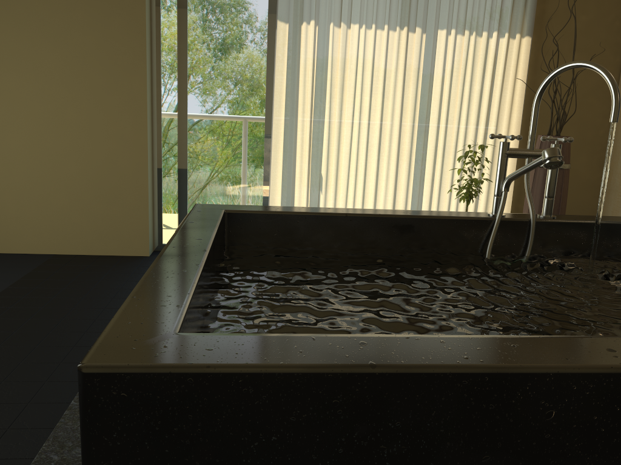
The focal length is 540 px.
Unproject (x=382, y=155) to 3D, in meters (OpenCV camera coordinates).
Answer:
(0.50, -0.48, 3.74)

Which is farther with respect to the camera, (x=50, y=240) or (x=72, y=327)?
(x=50, y=240)

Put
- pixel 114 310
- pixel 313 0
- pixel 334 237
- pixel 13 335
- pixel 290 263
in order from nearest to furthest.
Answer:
pixel 290 263, pixel 334 237, pixel 13 335, pixel 114 310, pixel 313 0

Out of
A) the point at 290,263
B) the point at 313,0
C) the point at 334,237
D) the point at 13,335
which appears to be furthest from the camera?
the point at 313,0

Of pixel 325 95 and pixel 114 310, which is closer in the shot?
pixel 114 310

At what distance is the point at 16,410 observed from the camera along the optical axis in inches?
71.8

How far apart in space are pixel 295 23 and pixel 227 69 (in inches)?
22.6

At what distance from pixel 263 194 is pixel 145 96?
3.43 feet

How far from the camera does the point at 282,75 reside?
3.58 m

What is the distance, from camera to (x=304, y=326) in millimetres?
1003

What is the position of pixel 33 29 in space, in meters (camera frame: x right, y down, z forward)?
(-1.76, -1.24, 3.42)

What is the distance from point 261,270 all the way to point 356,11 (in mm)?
2704

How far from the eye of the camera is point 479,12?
142 inches

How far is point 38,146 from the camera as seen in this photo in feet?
11.7

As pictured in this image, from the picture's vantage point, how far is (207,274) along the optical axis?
3.45 feet

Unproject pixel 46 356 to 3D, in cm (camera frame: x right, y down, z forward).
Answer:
(-109, 55, 222)

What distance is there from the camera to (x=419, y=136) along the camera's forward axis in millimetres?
3756

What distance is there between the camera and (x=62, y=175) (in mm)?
3623

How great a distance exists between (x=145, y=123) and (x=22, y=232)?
114 centimetres

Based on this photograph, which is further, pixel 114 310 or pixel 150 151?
pixel 150 151

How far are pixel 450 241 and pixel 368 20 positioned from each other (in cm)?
238

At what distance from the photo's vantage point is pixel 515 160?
3841 mm

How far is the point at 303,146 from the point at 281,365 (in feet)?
10.4
